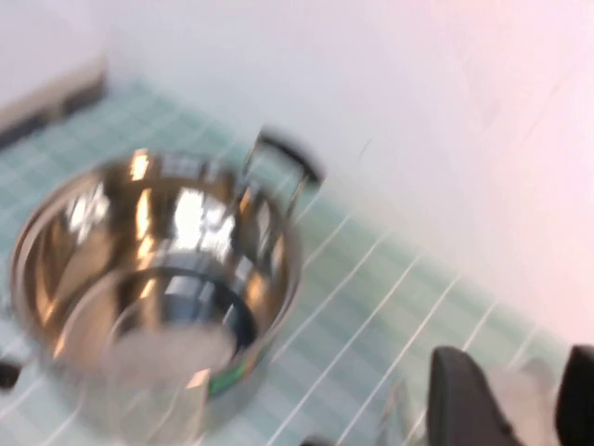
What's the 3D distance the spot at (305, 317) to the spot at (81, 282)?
23.7 cm

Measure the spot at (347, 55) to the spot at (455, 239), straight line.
22.7 cm

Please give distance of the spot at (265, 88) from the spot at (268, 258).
23.7 cm

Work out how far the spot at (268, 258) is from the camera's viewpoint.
54.2 cm

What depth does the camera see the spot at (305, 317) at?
62.7 cm

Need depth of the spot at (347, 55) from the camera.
56.6 cm

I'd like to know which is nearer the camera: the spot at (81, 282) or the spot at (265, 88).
the spot at (81, 282)

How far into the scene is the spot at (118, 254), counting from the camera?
56.4 cm

